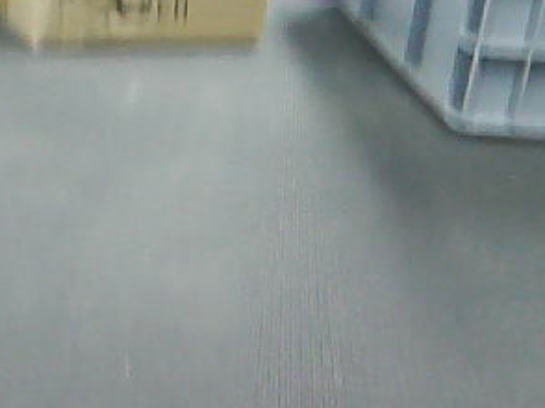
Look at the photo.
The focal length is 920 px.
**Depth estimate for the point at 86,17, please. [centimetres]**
87.2 cm

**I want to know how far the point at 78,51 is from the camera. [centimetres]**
88.5 cm

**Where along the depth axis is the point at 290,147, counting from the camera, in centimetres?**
70.0 cm

